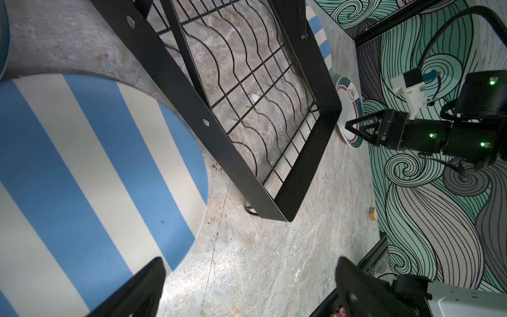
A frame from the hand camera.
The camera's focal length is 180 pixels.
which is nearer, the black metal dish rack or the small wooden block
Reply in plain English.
Looking at the black metal dish rack and the small wooden block, the camera sits closer to the black metal dish rack.
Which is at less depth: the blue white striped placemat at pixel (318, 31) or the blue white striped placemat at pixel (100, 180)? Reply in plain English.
Of the two, the blue white striped placemat at pixel (318, 31) and the blue white striped placemat at pixel (100, 180), the one nearest the camera is the blue white striped placemat at pixel (100, 180).
